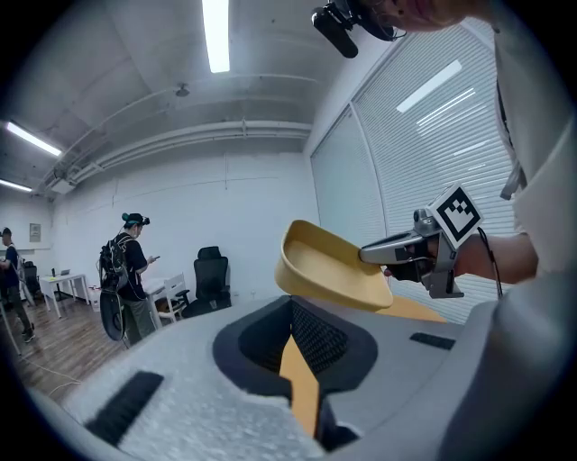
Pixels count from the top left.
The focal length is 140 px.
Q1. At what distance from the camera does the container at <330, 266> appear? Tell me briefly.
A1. The container at <330, 266> is at a depth of 0.22 m.

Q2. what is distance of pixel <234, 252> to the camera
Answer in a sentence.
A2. The estimated depth of pixel <234, 252> from the camera is 1.95 m.

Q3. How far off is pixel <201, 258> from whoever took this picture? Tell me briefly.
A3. Pixel <201, 258> has a depth from the camera of 1.74 m.

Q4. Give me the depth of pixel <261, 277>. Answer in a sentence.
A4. The distance from the camera to pixel <261, 277> comes out to 2.00 m.

